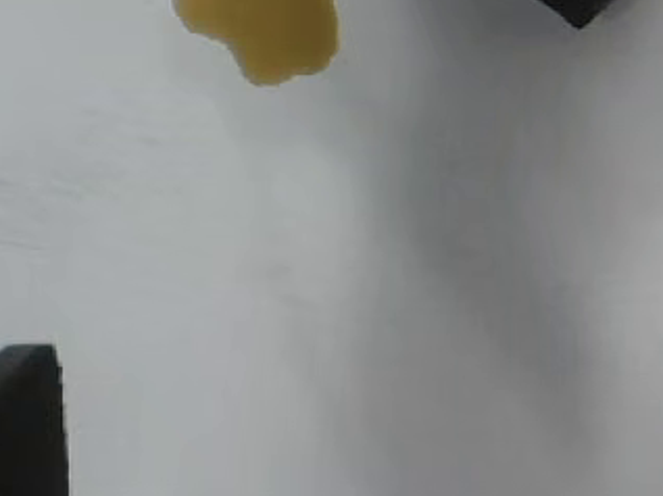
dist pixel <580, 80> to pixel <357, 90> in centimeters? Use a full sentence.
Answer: The distance separating pixel <580, 80> and pixel <357, 90> is roughly 7.4 cm.
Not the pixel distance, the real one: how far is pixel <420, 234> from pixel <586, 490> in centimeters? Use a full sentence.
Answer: Pixel <586, 490> lies at a distance from pixel <420, 234> of about 8.9 cm.
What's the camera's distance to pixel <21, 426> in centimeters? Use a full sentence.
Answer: The range from the camera to pixel <21, 426> is 10.9 cm.
